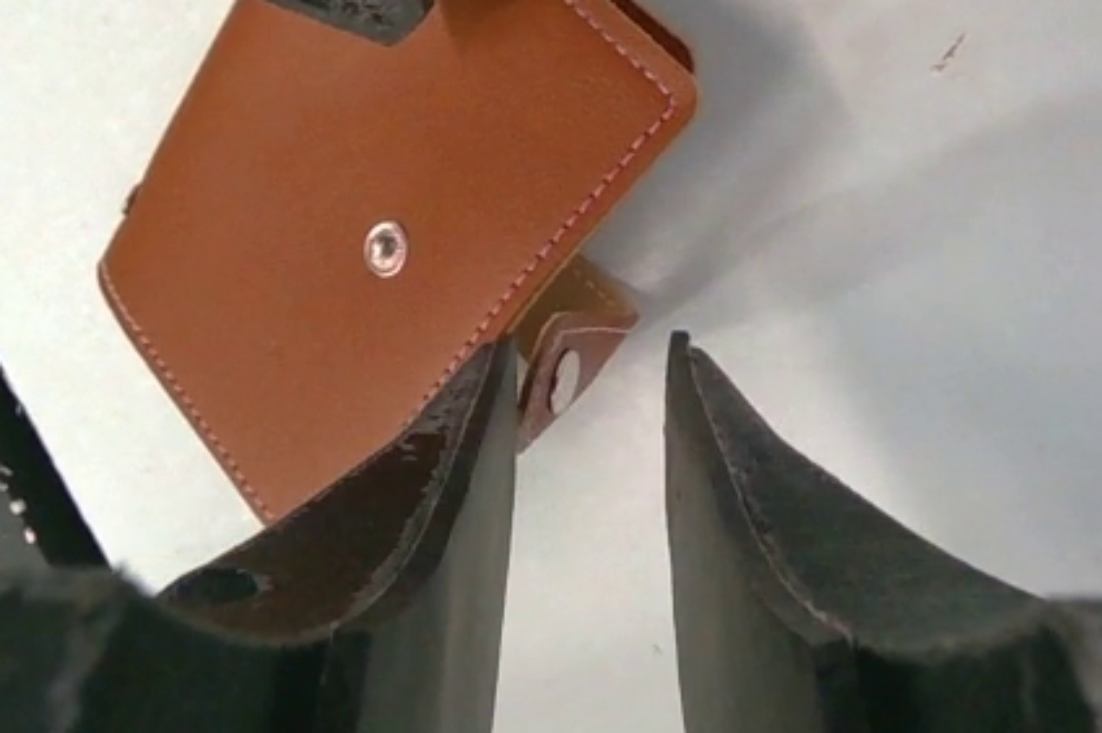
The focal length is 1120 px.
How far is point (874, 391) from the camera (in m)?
0.18
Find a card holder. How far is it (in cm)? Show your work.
Location: (380, 188)
Edge pixels: (206, 59), (589, 378)
Span in the image = √((589 − 206)² + (378 − 59)²) = 498 px
True span ≈ 8.6 cm
Distance from the camera = focal length × true span / span in the image = 1120 × 8.6 / 498 = 19.3 cm
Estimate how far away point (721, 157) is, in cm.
18.4
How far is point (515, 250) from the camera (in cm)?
16.8
